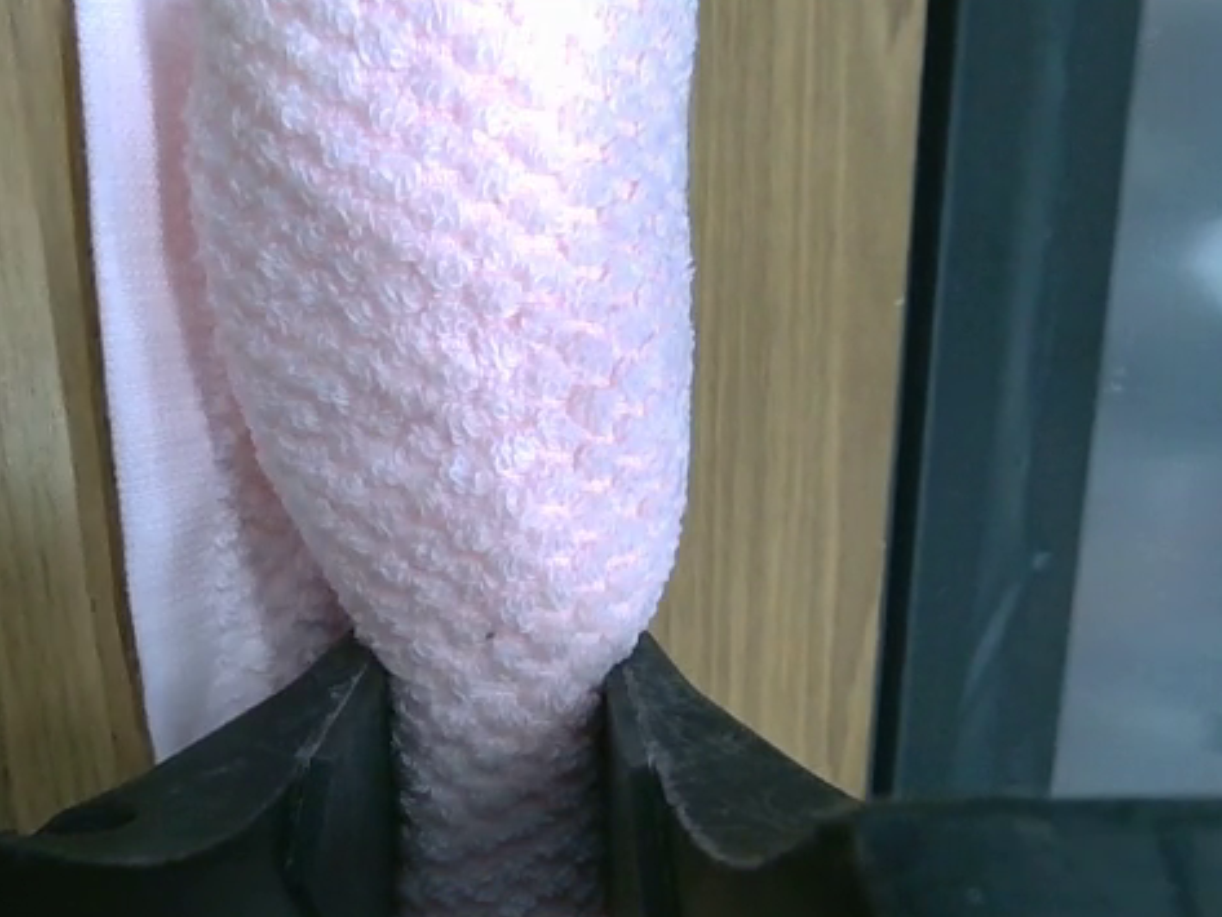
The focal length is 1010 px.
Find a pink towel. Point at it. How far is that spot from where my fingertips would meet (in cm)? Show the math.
Where the fingertips would meet: at (502, 623), depth ≈ 14.9 cm
Pink towel: at (399, 342), depth ≈ 9.8 cm
Ahead = object depth - fingertip depth = 9.8 - 14.9 = -5.1 cm
Right of the fingertips ≈ -0.8 cm
Down from the fingertips ≈ -3.3 cm
Total distance = sqrt(ahead^2 + right^2 + down^2) = sqrt((-5.1)^2 + (-0.8)^2 + (-3.3)^2) = 6.1 cm
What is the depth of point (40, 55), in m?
0.109
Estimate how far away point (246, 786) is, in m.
0.082
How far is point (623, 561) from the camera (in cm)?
11.0
